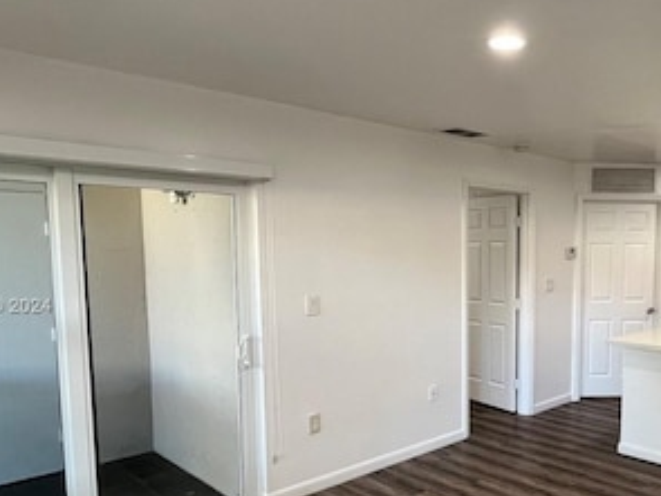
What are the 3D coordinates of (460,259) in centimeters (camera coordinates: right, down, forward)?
(103, 9, 458)

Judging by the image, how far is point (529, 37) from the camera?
2.39 metres

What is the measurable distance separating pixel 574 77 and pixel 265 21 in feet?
4.85

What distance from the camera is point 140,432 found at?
4.04 m

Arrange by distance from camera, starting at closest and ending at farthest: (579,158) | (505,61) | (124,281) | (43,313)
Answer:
(505,61), (43,313), (124,281), (579,158)

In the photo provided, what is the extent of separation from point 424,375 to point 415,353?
0.68 ft

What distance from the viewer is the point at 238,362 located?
12.2ft

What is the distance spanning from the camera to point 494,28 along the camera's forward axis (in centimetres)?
233

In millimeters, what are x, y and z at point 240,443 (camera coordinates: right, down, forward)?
(-501, 1186, 3733)

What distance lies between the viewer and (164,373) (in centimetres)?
406

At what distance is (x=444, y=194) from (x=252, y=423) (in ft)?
6.98

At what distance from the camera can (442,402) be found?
454 cm

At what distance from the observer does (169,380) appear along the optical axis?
4.06 m

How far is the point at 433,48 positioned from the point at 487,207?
3172mm

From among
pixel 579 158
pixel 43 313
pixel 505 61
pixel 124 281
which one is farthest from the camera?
pixel 579 158

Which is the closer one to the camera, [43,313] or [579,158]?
[43,313]

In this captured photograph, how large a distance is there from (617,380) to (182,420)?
13.4 ft

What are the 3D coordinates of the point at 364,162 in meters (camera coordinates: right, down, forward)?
(0.26, -0.55, 4.10)

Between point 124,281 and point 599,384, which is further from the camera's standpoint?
point 599,384

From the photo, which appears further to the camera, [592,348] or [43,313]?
[592,348]

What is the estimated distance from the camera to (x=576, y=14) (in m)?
2.12

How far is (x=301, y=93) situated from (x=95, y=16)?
3.74 feet

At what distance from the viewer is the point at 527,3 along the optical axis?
2.07 meters
